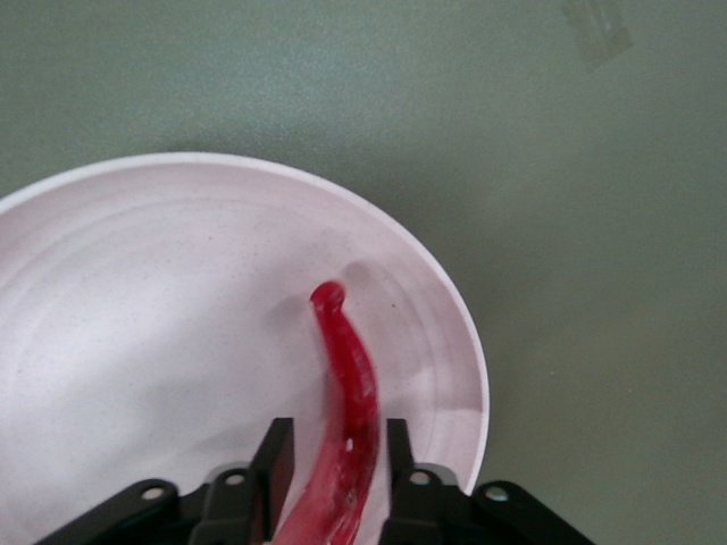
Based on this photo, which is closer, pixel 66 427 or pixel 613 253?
pixel 66 427

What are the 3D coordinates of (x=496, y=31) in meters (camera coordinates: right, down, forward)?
(0.048, -0.092, 0.163)

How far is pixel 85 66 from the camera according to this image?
0.453 ft

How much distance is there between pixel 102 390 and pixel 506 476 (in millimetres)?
182

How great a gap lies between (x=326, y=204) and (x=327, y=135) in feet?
0.09

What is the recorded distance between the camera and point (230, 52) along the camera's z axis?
14.6cm

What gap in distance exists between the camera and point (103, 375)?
0.517 ft

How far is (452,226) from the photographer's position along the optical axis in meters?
0.18

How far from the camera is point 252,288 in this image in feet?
0.53

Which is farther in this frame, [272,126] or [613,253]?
[613,253]

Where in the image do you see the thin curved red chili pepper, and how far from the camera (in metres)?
[342,410], 0.174 metres

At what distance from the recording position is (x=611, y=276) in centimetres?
20.0

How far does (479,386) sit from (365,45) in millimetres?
131

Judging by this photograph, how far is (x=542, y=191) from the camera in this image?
0.18 metres

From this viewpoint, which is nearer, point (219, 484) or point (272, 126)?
point (219, 484)

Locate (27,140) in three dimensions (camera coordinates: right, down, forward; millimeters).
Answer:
(-108, -44, 140)

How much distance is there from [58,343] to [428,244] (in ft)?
0.46

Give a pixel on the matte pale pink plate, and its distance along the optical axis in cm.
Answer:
(138, 342), 15.8 cm

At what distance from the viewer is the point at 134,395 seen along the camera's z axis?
0.16m
